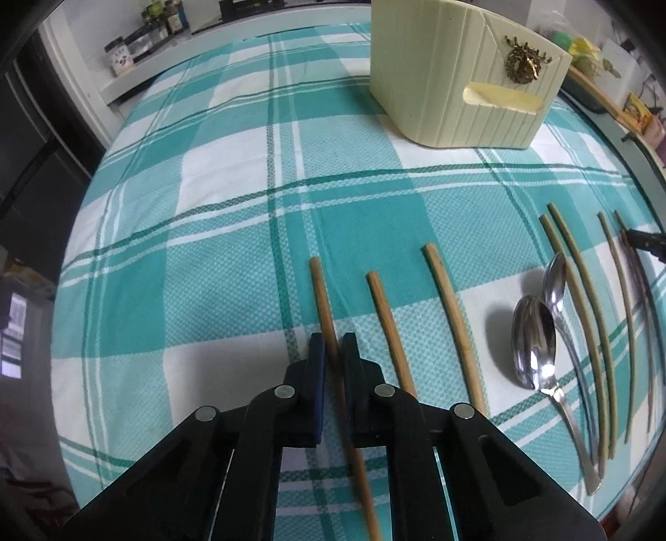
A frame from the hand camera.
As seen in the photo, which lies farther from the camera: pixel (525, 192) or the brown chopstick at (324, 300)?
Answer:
pixel (525, 192)
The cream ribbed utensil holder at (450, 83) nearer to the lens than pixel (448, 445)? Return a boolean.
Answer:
false
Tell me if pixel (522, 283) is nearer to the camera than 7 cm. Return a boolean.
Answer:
false
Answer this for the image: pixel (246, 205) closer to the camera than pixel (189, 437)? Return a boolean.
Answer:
false
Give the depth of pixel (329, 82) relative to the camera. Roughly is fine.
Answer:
23 cm
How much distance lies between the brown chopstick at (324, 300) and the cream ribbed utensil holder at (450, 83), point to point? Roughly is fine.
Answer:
16 cm
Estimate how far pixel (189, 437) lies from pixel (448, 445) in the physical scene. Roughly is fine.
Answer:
8 cm
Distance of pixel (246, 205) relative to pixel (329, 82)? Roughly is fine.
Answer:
20 cm
